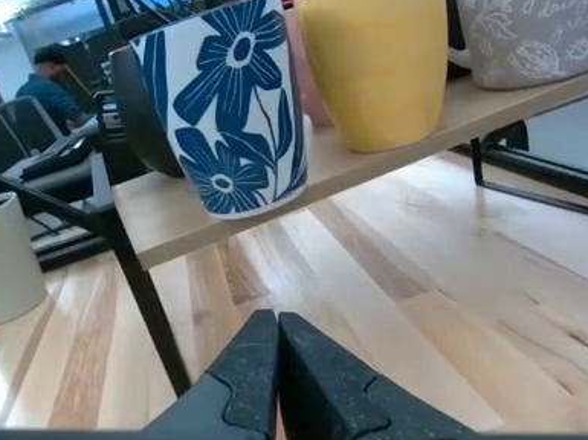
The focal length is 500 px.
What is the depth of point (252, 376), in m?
0.07
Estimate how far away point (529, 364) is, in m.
0.32
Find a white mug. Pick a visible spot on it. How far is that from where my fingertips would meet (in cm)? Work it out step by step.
Where the fingertips would meet: at (279, 331), depth ≈ 10.9 cm
White mug: at (222, 107), depth ≈ 25.8 cm
Ahead = object depth − fingertip depth = 25.8 − 10.9 = 14.9 cm
Right of the fingertips ≈ -1.5 cm
Down from the fingertips ≈ -9.1 cm
Straight-line distance = √(ahead² + right² + down²) = √(14.9² + (-1.5)² + (-9.1)²) = 17.5 cm
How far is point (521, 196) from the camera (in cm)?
52.2
